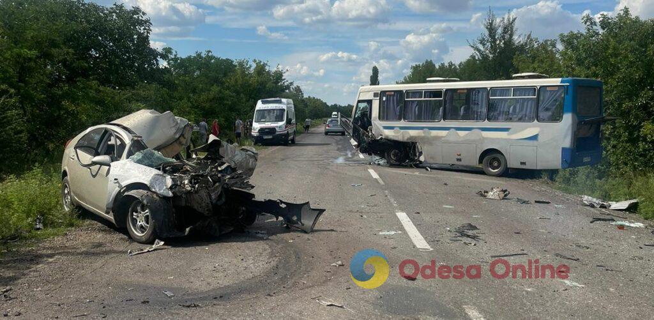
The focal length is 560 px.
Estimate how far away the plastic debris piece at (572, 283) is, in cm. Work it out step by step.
Endpoints: (561, 280), (584, 286)
Physical span: about 25.7 cm
Span in the image = sqrt((584 - 561)^2 + (286 - 280)^2) = 24 px
Distance = focal length * physical span / span in the image = 560 * 25.7 / 24 = 599.7 cm
